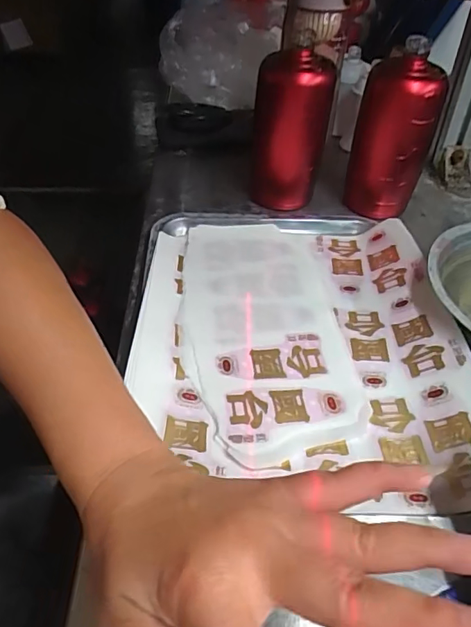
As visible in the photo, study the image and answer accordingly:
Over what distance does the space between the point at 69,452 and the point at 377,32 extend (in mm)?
981

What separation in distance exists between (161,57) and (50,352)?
0.646m

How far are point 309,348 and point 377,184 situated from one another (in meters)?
0.237

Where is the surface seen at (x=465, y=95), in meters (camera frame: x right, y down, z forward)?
(0.284, -0.270, 0.616)

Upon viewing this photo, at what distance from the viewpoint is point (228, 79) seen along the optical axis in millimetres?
837

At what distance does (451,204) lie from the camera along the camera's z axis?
24.76 inches

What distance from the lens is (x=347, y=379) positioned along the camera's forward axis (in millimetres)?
411

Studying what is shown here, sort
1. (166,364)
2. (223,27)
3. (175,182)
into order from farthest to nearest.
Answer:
(223,27), (175,182), (166,364)

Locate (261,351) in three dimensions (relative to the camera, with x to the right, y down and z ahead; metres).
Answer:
(0.022, 0.032, 0.426)

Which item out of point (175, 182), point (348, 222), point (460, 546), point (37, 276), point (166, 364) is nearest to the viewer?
point (460, 546)

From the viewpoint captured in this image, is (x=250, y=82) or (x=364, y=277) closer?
(x=364, y=277)

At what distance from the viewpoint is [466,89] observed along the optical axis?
0.610 meters

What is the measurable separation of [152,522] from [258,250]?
0.354 m

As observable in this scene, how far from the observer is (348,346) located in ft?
1.451

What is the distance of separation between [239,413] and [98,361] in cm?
13.6

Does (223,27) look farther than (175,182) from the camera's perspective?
Yes

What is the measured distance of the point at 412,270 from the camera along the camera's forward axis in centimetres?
48.3

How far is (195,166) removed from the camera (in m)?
0.683

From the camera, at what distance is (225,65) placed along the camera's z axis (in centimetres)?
80.0

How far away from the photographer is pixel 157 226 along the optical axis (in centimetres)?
53.4

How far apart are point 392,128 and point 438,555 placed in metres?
0.431

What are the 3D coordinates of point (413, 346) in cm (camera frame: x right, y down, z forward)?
(15.0, 2.8, 42.8)

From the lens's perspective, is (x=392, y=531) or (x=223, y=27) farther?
(x=223, y=27)
